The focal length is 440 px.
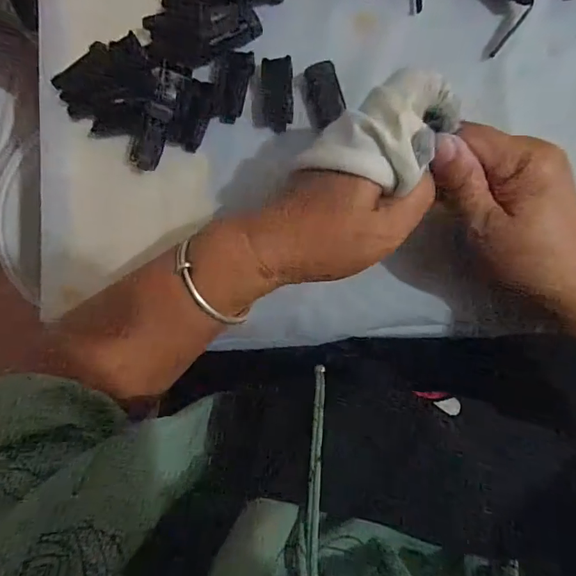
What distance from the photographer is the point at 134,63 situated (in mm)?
324

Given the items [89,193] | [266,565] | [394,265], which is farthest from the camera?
[89,193]

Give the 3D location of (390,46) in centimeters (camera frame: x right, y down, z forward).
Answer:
(7.0, -16.5, 30.4)

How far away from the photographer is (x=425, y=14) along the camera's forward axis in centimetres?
30.4

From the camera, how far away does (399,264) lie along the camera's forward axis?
0.954 feet

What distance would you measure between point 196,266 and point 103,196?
143 mm

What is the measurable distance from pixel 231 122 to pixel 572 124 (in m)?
0.23

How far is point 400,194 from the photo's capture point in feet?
0.68

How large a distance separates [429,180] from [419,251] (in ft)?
0.22

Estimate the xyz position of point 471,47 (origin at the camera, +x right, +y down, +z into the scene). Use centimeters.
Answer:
(12.3, -16.2, 29.9)

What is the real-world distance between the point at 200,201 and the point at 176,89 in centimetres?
8.1

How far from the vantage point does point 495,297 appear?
269 mm

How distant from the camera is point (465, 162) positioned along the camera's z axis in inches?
8.83

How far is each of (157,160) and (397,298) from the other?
198 millimetres

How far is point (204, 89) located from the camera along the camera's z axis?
0.32m

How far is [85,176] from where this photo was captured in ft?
1.09

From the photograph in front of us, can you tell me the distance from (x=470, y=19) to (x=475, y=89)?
48 millimetres

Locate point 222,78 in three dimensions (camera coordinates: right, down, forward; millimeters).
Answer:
(-47, -149, 315)

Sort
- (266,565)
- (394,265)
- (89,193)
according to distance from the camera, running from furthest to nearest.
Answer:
(89,193) > (394,265) > (266,565)

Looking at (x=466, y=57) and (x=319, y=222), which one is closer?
(x=319, y=222)

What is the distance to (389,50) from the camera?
303 mm

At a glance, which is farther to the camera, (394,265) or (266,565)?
(394,265)
